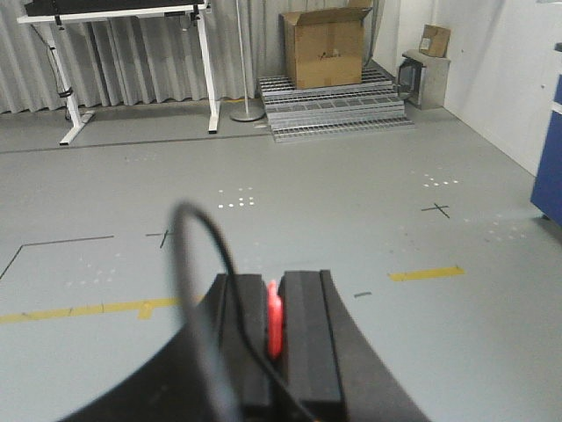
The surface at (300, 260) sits six feet from the camera.
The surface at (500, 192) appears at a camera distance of seven feet.
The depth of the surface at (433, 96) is ten feet.
